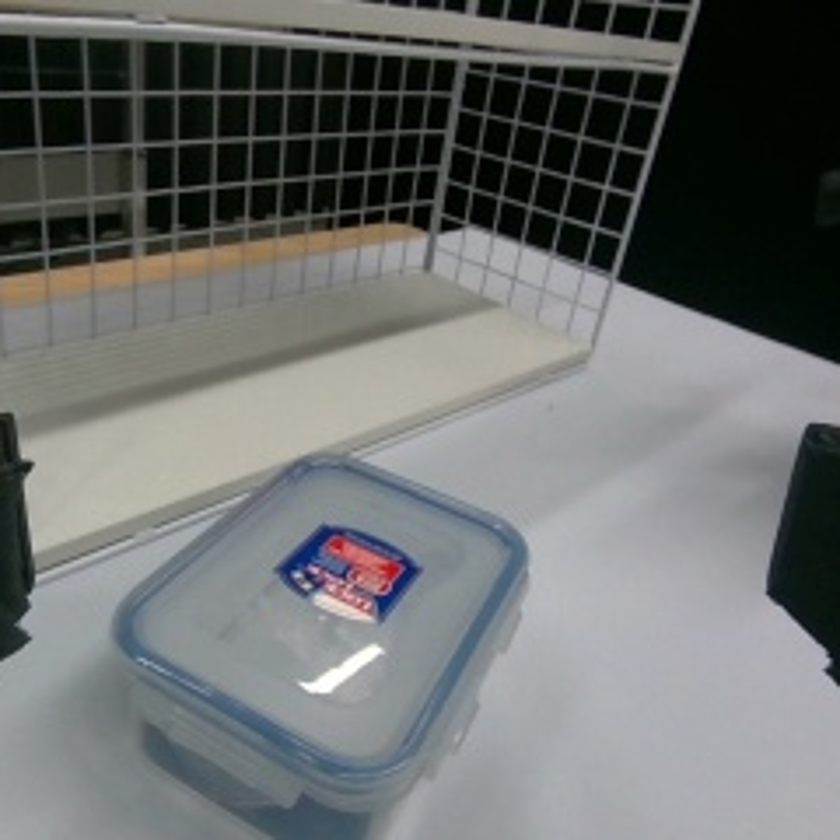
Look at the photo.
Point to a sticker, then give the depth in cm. <348, 565>, 23 centimeters
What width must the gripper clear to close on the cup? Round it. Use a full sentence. No cup in view, so I can't say.
